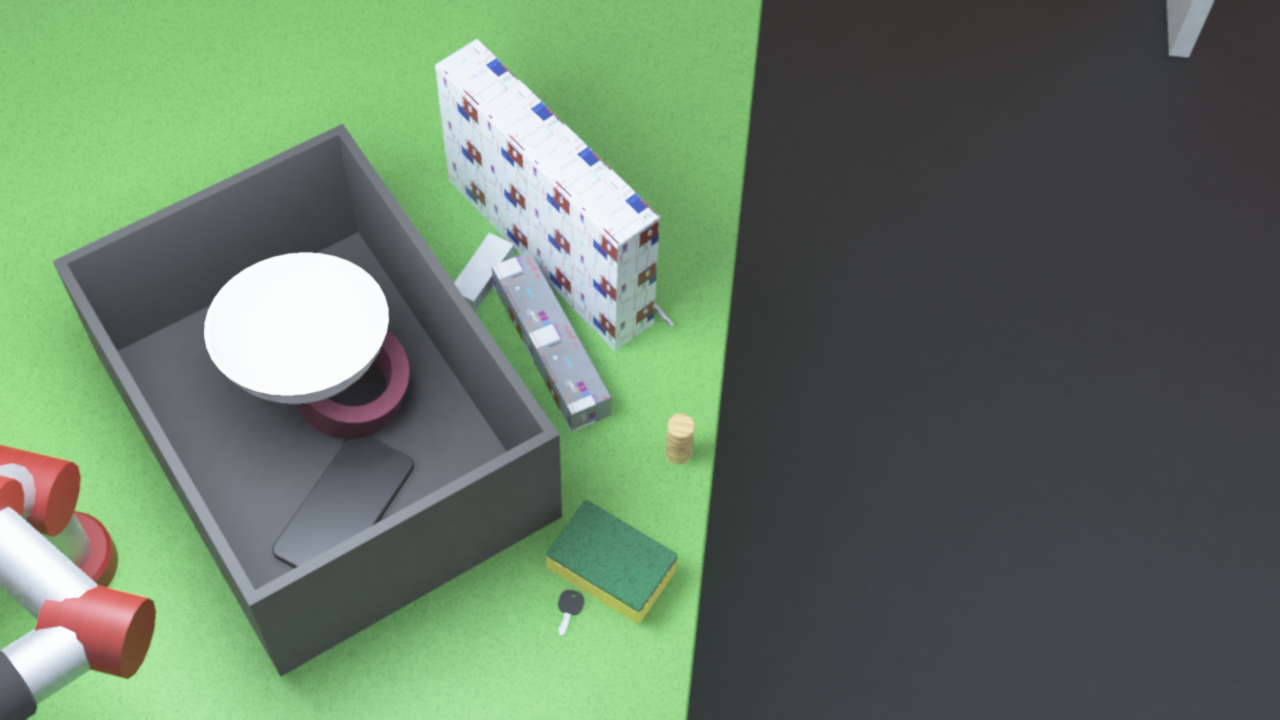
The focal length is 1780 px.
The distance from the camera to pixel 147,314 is 1.76 m.
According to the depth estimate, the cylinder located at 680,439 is 1.69 m from the camera.
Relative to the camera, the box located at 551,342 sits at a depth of 1.76 m.
